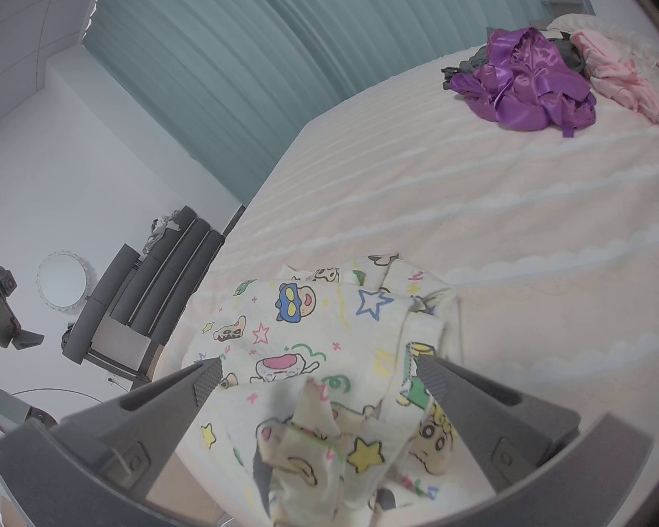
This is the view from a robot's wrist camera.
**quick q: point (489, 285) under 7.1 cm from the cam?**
no

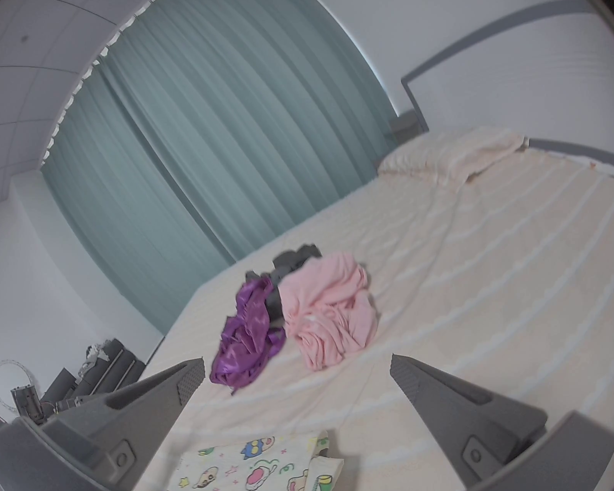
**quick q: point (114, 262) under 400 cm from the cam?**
yes

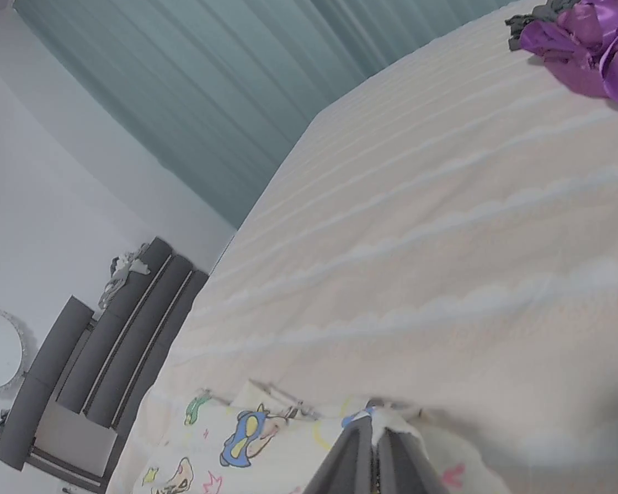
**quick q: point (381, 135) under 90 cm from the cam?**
yes

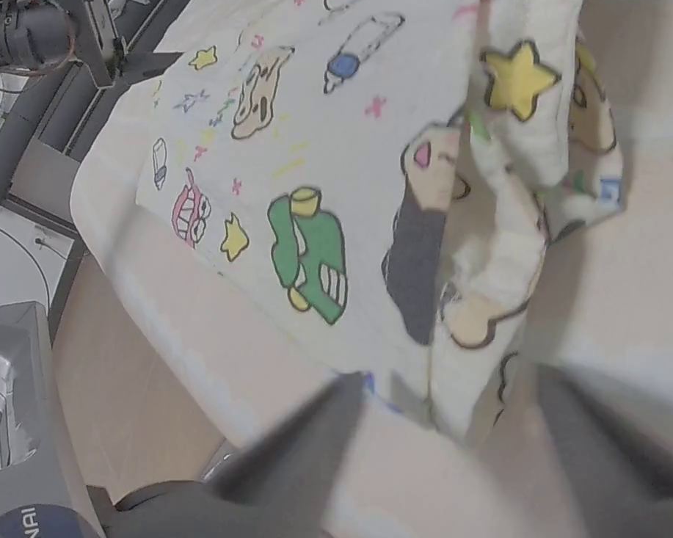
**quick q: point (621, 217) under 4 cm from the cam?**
no

